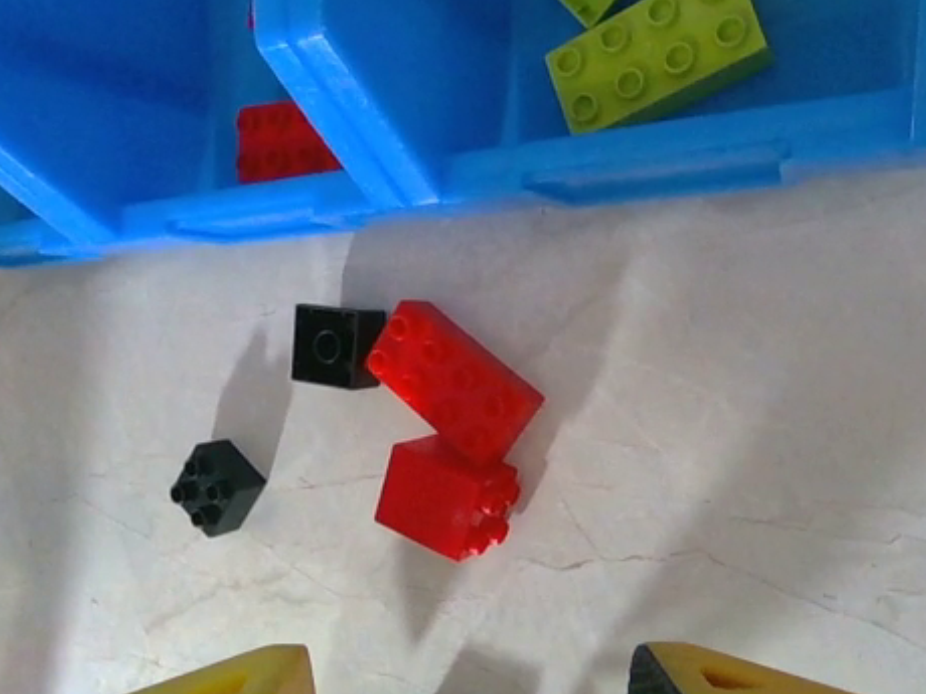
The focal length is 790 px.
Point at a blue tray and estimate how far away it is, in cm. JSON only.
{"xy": [409, 25], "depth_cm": 23.1}
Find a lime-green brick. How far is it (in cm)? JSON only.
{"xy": [691, 39], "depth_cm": 24.3}
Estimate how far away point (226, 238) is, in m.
0.330
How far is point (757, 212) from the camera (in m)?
0.255
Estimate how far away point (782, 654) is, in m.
0.261
